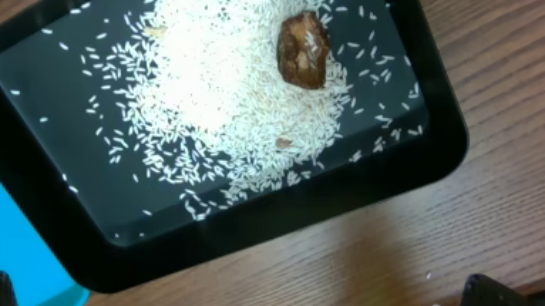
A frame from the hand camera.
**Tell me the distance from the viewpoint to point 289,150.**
About 30.6 centimetres

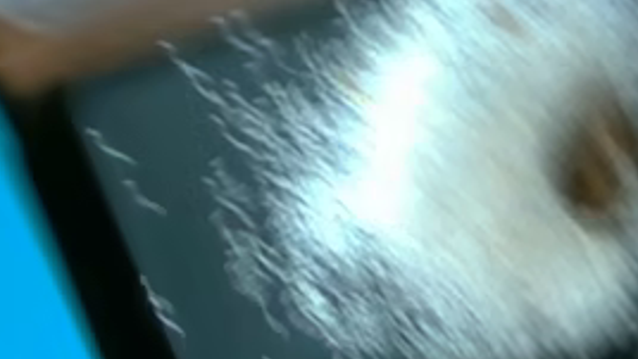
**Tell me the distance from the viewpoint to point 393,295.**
About 31.5 centimetres

